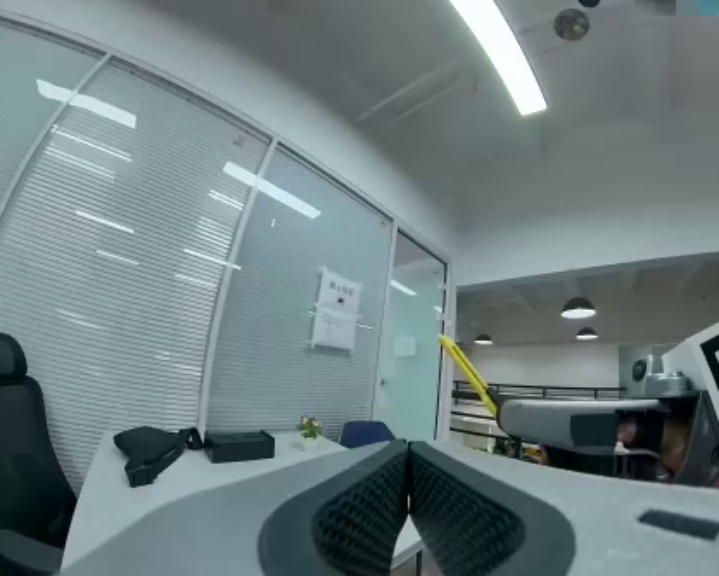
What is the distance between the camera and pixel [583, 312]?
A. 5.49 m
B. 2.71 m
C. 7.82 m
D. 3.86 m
B
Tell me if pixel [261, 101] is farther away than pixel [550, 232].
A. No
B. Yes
A
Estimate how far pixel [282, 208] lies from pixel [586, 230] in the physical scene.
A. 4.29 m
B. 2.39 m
B
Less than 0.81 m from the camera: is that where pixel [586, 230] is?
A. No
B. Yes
A
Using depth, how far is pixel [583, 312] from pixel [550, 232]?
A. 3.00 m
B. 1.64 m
B
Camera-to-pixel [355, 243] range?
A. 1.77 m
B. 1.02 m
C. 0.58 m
A
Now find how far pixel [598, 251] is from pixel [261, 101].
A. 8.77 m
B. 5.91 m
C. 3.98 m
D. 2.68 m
D
